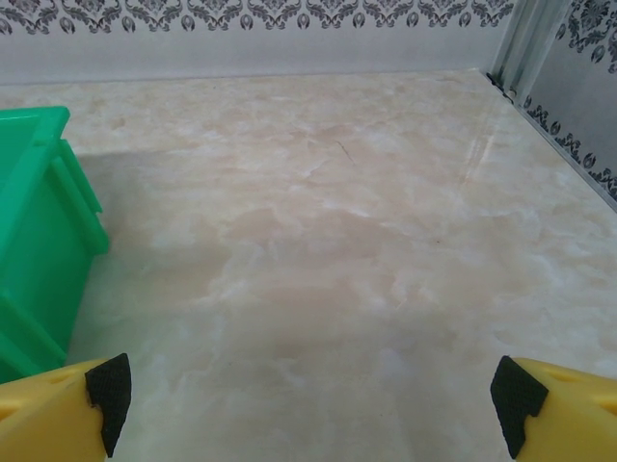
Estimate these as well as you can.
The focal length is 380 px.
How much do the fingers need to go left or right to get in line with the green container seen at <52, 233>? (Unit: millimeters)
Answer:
Left by 120mm.
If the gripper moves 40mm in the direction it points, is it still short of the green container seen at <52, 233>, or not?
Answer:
Yes.
